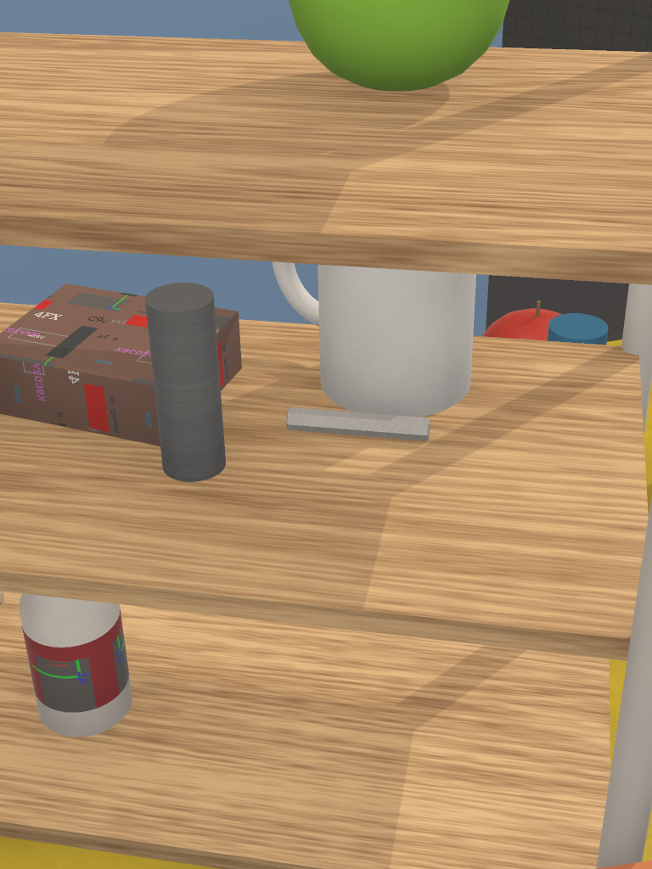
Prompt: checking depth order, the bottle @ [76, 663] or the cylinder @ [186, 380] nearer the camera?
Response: the cylinder

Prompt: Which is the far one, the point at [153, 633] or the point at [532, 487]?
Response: the point at [153, 633]

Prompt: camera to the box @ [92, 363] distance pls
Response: roughly 49.8cm

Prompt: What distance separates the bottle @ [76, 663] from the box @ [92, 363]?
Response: roughly 12.9cm

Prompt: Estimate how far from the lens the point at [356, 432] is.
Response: roughly 50.2cm

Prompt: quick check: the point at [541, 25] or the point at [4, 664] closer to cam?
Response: the point at [4, 664]

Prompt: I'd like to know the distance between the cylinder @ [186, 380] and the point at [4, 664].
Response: roughly 21.2cm

